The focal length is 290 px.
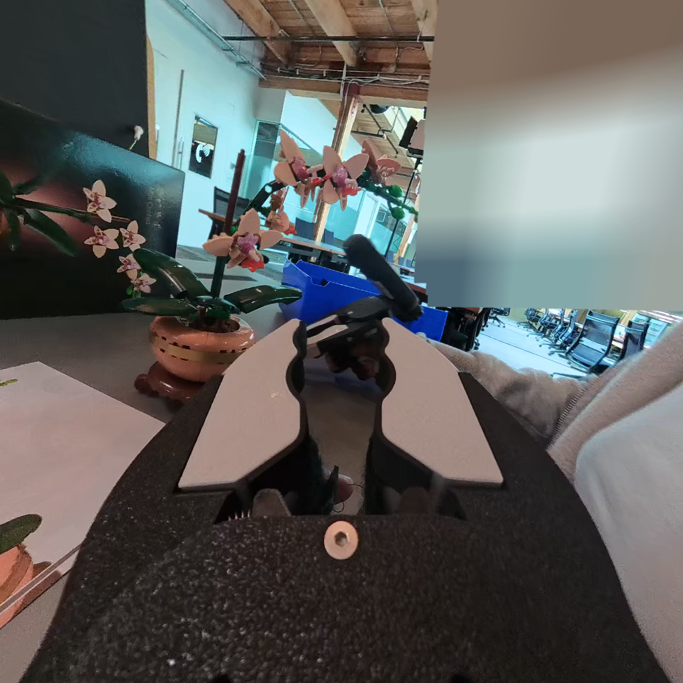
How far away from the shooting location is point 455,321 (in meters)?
2.022

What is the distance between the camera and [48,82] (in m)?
0.325

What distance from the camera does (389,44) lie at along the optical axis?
3782mm

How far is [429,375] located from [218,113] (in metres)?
6.082

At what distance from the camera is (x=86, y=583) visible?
0.158 ft

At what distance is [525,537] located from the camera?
5.3 centimetres

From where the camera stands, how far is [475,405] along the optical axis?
0.081 m

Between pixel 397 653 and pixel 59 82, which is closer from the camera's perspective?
pixel 397 653

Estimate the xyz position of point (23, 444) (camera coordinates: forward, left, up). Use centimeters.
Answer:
(17.1, 19.0, -6.1)

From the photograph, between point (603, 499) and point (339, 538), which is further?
point (603, 499)

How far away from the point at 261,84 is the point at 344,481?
6.603m

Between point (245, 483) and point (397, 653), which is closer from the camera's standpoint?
point (397, 653)

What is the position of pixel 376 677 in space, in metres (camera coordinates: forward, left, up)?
(0.037, -0.004, -0.043)

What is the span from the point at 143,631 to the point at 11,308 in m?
0.389

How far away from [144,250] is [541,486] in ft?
1.042

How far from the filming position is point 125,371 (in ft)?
0.868

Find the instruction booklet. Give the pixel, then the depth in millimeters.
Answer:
[55,443], 178 millimeters

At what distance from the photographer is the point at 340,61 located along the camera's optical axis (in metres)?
4.202
